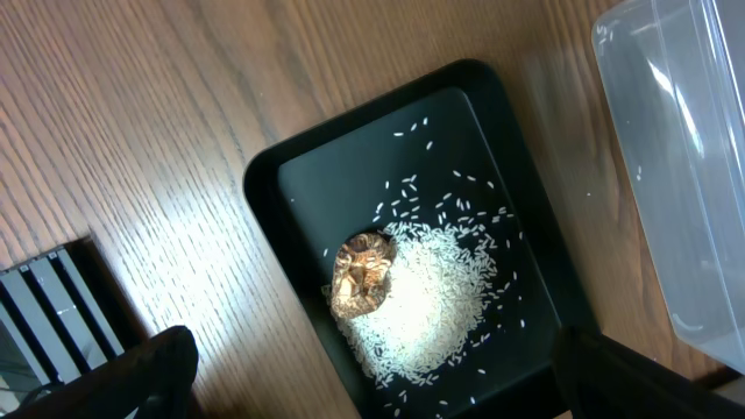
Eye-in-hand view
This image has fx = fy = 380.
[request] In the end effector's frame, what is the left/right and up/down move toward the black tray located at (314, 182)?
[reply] Left 4.5 cm, down 3.4 cm
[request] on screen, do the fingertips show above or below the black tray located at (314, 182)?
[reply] Below
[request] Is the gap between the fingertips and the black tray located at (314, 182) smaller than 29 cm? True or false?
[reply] True
